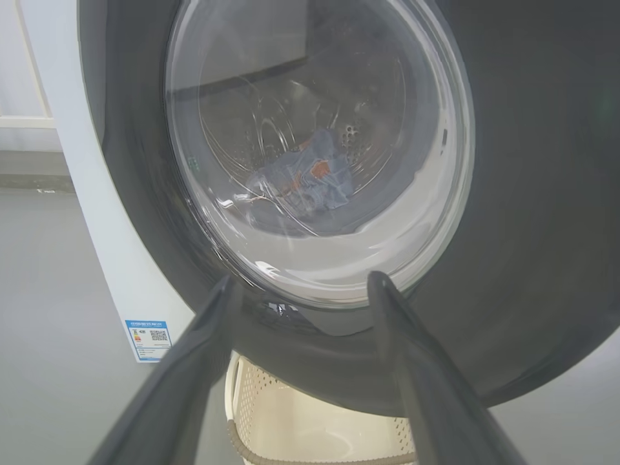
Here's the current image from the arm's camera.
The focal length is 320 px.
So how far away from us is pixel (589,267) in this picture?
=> About 16.5 centimeters.
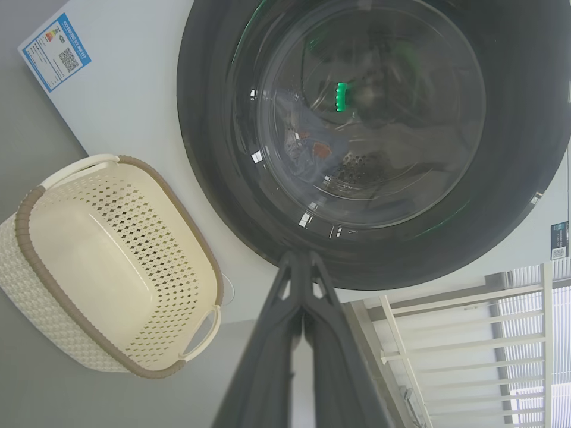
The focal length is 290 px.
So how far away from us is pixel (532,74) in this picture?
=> About 29.3 centimeters.
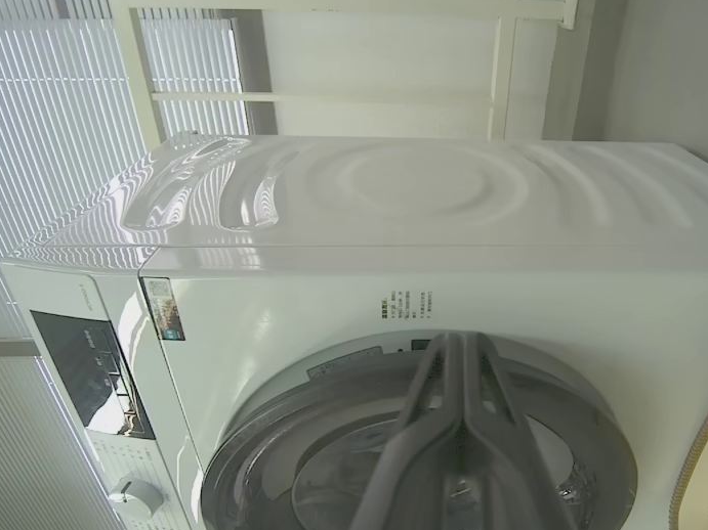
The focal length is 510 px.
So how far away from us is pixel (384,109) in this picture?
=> About 141.7 centimeters.
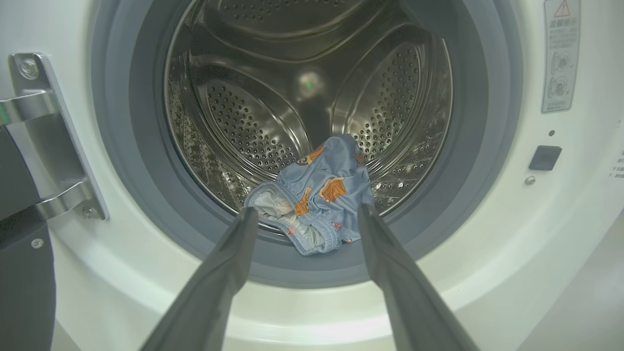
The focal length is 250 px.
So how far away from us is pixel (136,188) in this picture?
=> About 21.7 centimeters.
